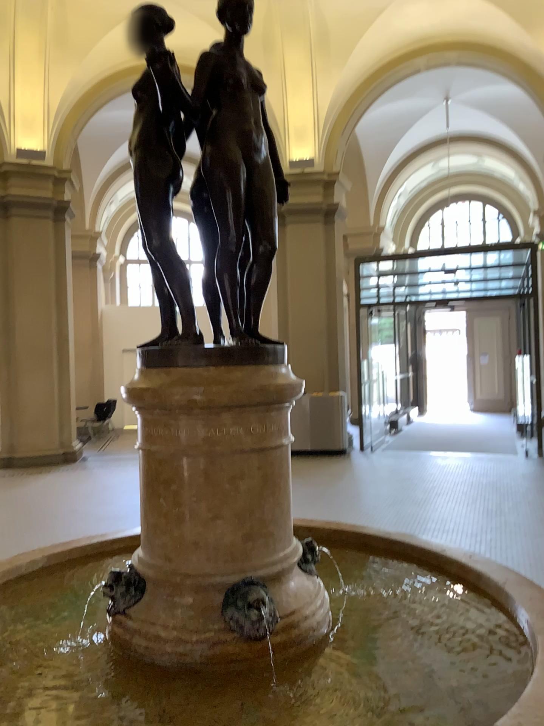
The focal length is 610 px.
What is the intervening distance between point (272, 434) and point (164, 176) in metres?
0.78

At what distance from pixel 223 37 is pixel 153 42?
0.21 metres

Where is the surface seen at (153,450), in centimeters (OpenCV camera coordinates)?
(-32, 24, 162)

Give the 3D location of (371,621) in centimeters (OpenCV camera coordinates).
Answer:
(29, 78, 181)

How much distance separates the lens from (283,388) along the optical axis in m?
1.66

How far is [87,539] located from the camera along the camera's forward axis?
250cm

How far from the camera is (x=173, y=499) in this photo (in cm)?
160

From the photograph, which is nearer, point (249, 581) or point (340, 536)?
point (249, 581)

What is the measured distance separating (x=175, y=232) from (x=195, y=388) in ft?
1.69

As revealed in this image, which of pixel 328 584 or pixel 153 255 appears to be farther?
pixel 328 584

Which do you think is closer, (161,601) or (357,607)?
(161,601)

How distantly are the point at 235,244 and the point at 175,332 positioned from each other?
308 millimetres

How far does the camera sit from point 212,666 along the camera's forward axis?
151cm

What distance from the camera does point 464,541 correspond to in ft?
7.84

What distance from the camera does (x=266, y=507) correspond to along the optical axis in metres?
1.65

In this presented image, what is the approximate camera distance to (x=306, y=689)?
150 centimetres

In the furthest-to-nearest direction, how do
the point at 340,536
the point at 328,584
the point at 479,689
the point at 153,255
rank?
the point at 340,536, the point at 328,584, the point at 153,255, the point at 479,689

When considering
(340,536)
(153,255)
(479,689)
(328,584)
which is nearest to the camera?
(479,689)

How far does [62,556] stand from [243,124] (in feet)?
5.75

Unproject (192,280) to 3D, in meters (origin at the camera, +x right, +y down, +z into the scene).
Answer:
(-0.24, -0.23, 1.78)

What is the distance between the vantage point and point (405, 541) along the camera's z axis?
2311 millimetres

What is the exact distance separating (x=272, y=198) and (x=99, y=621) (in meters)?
1.52

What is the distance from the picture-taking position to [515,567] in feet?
6.50
